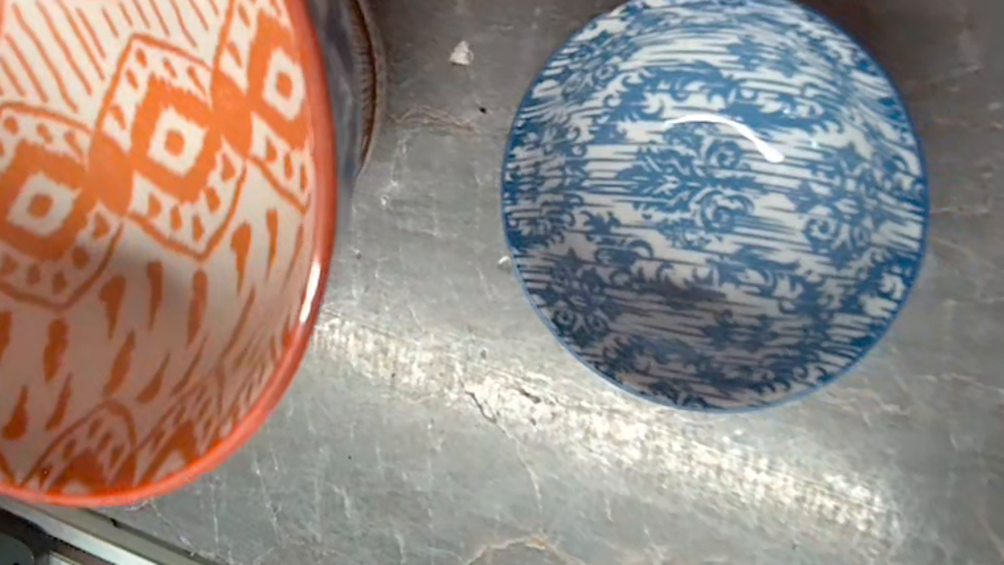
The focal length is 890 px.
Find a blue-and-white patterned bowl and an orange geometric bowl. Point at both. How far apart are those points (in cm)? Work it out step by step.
Blue-and-white patterned bowl: pixel (714, 191), depth ≈ 30.5 cm
Orange geometric bowl: pixel (35, 185), depth ≈ 17.9 cm
Gap across the image ≈ 17.8 cm
Depth gap = 30.5 − 17.9 = 12.6 cm
Distance = √(gap across the image² + depth gap²) = √(17.8² + 12.6²) = 21.8 cm
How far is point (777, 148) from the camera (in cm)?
29.3
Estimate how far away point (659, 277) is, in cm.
30.6
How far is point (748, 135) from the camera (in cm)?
29.7
